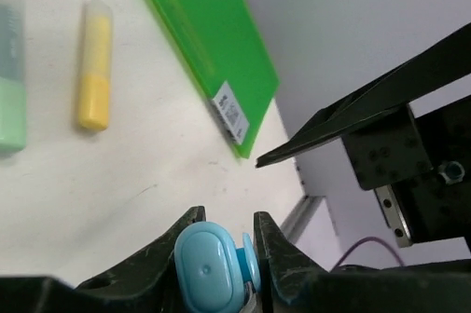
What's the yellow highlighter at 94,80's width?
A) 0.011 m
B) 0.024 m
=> B
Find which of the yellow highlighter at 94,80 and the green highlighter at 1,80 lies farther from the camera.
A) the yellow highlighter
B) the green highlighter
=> A
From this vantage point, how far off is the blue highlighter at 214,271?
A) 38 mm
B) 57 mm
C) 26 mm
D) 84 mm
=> D
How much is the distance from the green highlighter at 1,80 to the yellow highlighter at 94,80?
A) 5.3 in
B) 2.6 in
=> B
